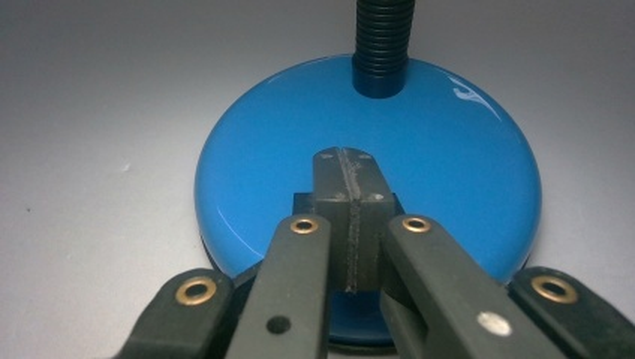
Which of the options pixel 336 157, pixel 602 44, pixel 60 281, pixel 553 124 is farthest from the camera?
pixel 602 44

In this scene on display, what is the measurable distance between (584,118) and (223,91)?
194 millimetres

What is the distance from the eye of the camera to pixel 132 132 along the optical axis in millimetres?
175

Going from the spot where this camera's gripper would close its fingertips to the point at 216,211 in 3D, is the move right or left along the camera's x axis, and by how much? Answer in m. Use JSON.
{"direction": "left", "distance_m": 0.045}

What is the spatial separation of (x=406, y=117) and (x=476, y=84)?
0.076 metres

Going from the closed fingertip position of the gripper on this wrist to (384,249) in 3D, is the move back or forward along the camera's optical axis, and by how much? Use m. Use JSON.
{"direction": "back", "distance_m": 0.037}

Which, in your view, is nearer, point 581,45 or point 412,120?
point 412,120

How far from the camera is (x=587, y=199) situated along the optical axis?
13.6cm

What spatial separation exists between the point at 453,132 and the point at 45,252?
174mm

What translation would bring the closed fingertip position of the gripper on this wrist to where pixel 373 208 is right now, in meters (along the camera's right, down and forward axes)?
(0.005, 0.001, -0.034)

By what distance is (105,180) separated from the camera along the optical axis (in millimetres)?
156

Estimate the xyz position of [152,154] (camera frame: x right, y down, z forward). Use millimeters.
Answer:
(-84, -12, 164)

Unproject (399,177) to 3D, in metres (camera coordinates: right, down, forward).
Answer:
(0.030, -0.001, 0.118)

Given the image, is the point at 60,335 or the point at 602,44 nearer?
the point at 60,335

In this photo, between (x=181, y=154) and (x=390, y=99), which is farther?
(x=181, y=154)

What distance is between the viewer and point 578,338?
0.047 metres

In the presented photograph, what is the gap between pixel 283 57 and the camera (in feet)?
0.685

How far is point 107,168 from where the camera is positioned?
16.0 cm

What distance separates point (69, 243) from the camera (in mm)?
136

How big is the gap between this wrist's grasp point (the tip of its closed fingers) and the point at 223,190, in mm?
44

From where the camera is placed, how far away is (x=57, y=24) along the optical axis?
254 mm

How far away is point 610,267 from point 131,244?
186mm

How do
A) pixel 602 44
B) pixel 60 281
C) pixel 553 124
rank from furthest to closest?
pixel 602 44, pixel 553 124, pixel 60 281

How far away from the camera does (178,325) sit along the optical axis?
0.050m

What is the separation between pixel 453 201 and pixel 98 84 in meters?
0.216

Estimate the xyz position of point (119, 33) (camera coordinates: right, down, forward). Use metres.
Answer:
(-0.147, -0.108, 0.240)

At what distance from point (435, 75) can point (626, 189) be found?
0.095 metres
